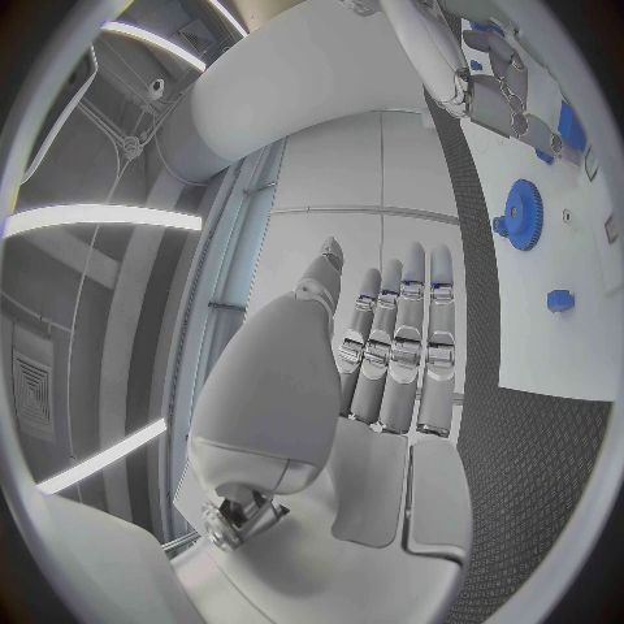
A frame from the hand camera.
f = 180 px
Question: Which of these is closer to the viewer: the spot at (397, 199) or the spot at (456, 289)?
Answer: the spot at (456, 289)

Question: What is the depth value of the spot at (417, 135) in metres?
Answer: 0.971 m

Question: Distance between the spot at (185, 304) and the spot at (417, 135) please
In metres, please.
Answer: 2.414 m

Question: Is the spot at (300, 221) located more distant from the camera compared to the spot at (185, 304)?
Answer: no

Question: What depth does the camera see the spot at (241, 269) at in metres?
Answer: 1.697 m

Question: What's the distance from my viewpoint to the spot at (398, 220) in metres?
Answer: 0.938 m

